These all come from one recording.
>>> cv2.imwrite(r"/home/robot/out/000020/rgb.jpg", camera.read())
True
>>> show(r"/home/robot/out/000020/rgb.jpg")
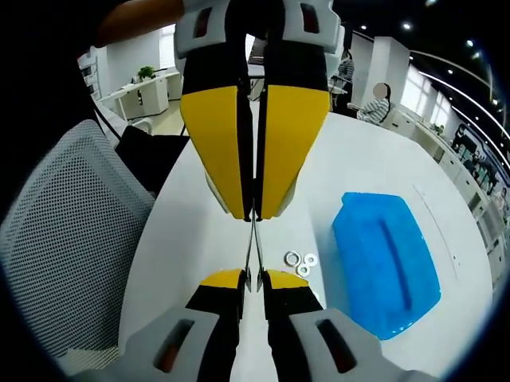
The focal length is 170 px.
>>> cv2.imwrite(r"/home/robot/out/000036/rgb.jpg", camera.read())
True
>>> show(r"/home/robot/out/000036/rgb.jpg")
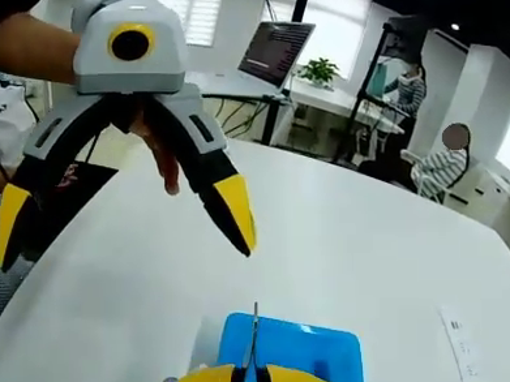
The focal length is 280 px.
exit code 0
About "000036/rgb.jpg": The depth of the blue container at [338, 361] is 21.0cm.
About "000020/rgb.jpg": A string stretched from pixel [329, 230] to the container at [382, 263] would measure 9.4cm.
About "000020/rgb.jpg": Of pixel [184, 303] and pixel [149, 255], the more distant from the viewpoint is pixel [149, 255].
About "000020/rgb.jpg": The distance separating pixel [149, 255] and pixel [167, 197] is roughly 9.2cm.
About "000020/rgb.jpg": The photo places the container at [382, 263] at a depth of 16.2cm.
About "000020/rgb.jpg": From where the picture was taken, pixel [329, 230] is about 20.3cm away.
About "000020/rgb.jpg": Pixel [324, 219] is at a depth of 21.5cm.
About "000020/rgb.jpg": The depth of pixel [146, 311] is 11.1cm.
